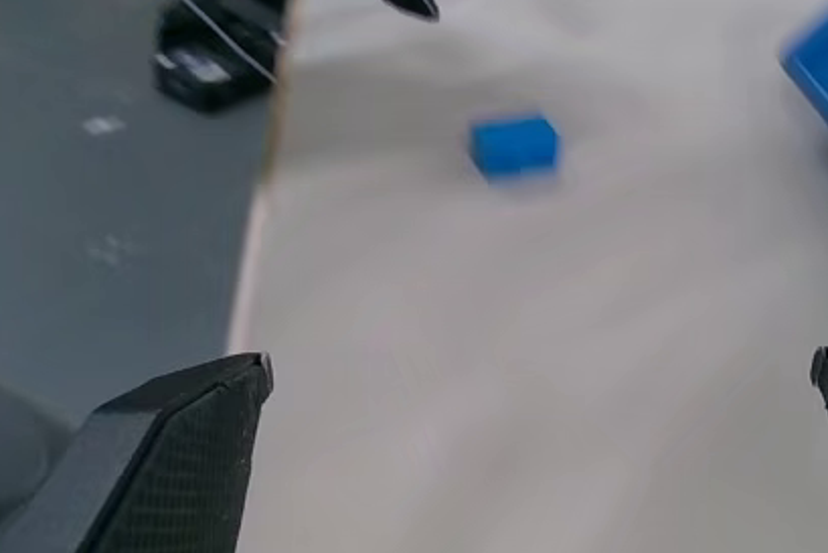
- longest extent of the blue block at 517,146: 3.5 cm
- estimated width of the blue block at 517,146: 2.1 cm
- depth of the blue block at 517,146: 30.9 cm
